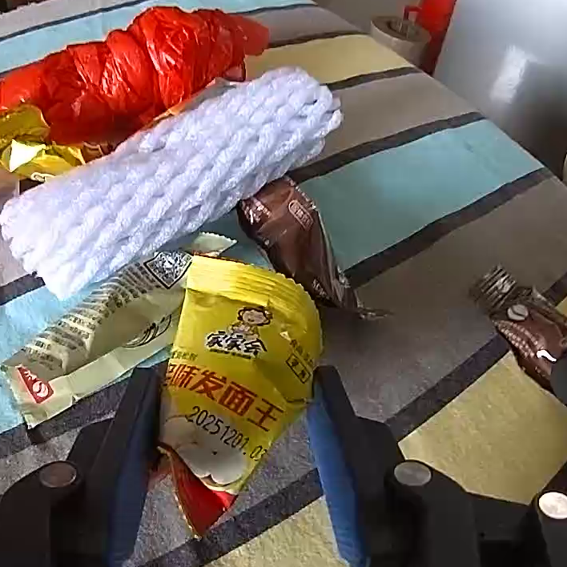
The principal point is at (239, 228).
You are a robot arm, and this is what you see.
Give the gold wrapper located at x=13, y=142's coordinates in the camera frame, in cm, with axes x right, y down, z forward.
[-7.6, -3.8, 15.2]
